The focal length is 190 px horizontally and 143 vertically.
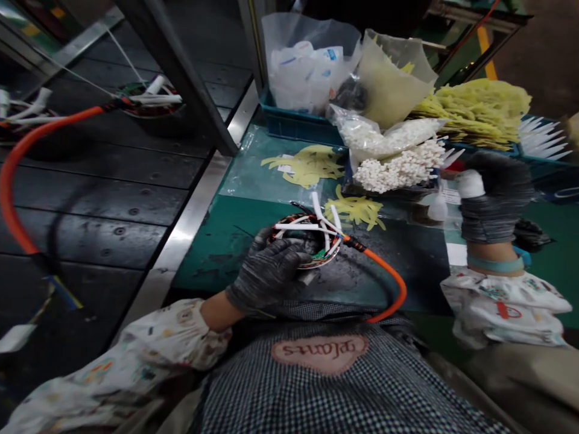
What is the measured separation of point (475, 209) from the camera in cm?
19.5

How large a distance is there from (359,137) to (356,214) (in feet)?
0.630

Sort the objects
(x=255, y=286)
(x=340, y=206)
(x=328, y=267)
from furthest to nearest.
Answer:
(x=340, y=206) → (x=328, y=267) → (x=255, y=286)

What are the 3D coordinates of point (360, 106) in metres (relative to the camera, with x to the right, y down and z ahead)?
(0.137, -0.280, 0.345)

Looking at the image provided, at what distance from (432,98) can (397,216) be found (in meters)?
0.325

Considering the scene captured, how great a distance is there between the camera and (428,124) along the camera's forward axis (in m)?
0.264

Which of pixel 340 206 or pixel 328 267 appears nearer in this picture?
pixel 328 267

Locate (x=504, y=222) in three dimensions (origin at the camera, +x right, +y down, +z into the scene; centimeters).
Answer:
(25.4, 0.9, 18.6)

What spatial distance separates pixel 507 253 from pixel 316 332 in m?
0.310

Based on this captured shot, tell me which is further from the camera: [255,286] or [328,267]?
[328,267]

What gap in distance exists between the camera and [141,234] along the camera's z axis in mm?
397

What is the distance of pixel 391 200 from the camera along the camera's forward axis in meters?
0.396

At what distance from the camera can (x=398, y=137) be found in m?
0.264

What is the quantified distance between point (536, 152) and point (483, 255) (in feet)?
1.454

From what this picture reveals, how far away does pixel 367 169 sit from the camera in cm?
28.4

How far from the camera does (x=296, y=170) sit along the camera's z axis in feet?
1.393

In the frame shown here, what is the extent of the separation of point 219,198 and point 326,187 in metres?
0.223

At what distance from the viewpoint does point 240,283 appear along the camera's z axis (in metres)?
0.281

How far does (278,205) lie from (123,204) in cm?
29.2

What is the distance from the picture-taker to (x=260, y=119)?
481mm

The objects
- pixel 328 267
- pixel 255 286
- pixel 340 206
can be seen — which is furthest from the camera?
pixel 340 206

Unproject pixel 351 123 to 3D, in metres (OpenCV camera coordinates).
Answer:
(0.093, -0.185, 0.271)
